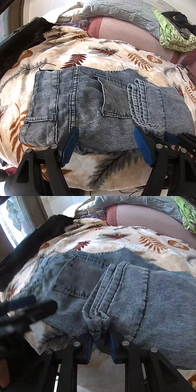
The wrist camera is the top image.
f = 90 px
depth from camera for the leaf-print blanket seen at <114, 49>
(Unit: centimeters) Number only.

41.4

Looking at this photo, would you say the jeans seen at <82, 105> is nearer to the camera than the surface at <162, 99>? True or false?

True

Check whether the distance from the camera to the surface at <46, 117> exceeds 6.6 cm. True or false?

True

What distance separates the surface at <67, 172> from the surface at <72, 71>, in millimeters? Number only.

199

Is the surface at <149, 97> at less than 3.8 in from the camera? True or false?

False

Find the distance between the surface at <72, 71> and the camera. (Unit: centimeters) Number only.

19.1

